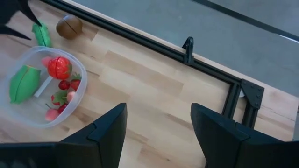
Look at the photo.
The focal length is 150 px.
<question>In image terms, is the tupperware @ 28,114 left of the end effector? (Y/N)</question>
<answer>Y.</answer>
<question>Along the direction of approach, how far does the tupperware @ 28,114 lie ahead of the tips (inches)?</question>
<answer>The tupperware @ 28,114: 8.2 inches.</answer>
